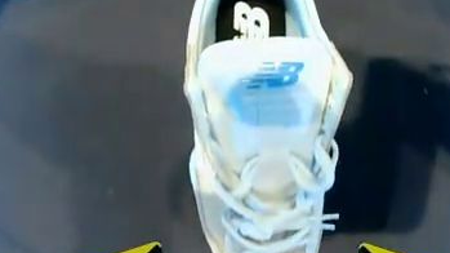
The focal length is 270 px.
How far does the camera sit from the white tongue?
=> Roughly 12.4 centimetres.
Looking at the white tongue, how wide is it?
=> Roughly 5.8 centimetres.
